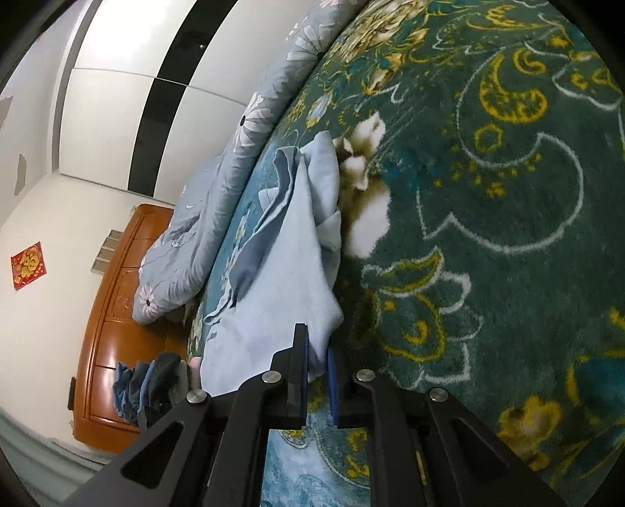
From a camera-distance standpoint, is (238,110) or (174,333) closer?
(174,333)

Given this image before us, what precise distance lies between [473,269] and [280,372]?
0.089 m

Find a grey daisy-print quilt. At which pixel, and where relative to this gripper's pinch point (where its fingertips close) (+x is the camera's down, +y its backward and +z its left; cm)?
[219,203], offset (-22.2, -50.6, 26.6)

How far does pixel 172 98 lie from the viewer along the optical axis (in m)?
1.133

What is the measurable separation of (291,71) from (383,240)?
484 millimetres

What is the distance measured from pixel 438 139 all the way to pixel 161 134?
1.938 metres

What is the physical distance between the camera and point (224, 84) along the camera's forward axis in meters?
1.171

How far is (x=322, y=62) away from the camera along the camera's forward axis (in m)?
0.345

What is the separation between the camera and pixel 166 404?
43.9cm

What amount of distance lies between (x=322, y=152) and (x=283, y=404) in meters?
0.186

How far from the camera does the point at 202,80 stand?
3.618ft

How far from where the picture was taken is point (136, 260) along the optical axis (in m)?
1.190

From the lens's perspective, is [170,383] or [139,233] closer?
[170,383]

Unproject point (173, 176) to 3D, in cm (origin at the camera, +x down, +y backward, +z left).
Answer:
(-74.4, -161.5, 112.8)

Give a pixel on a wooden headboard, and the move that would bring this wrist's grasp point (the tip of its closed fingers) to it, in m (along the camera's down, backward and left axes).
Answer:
(116, 312), offset (0.200, -0.819, 1.039)

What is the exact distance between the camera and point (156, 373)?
0.471 meters

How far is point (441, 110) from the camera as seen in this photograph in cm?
10.3

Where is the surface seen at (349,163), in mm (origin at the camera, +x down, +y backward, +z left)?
(-86, -183, -32)

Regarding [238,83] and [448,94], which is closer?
[448,94]
